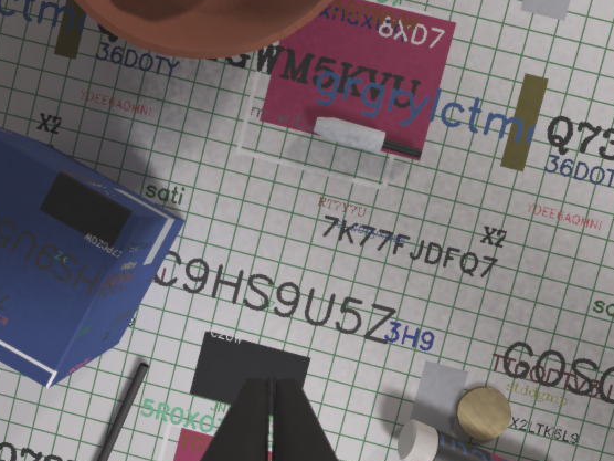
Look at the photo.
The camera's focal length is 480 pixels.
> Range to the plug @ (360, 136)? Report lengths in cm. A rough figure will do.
21 cm
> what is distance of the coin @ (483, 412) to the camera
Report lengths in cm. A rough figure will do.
22 cm
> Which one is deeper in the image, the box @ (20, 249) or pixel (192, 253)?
pixel (192, 253)
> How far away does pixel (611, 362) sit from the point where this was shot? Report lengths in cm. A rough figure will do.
23 cm
